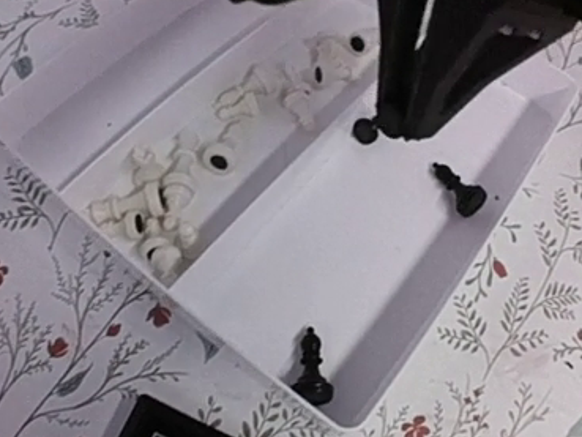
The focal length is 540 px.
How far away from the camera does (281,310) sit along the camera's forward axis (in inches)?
10.34

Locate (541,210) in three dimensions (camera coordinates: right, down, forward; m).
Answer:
(0.151, -0.006, 0.301)

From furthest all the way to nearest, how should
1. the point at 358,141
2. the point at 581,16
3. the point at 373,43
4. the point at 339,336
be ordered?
the point at 373,43
the point at 358,141
the point at 339,336
the point at 581,16

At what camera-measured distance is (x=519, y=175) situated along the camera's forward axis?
11.86 inches

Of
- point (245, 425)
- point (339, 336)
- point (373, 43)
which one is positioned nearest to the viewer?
point (245, 425)

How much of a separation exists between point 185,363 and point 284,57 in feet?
0.664

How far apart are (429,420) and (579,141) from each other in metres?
0.219

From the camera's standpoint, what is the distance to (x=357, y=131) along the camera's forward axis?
0.311 m

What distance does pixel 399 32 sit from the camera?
0.178m

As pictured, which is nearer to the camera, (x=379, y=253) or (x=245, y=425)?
(x=245, y=425)

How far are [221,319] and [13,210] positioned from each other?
0.462 feet

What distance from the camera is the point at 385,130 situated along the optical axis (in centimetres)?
21.3

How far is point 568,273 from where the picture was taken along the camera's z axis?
281 millimetres

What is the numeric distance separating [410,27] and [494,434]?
19.2 cm

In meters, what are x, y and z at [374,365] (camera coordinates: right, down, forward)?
(0.040, 0.071, 0.251)

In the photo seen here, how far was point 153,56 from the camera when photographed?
1.128 feet

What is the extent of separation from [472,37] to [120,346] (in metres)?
0.208

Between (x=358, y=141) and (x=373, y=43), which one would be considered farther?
(x=373, y=43)

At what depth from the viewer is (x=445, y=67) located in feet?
0.557

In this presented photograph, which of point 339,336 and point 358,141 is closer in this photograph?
point 339,336

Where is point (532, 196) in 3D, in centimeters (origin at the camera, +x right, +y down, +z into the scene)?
(14.6, -1.4, 30.5)

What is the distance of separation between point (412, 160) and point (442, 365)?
12.2 centimetres

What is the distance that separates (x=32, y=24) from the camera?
0.364 m
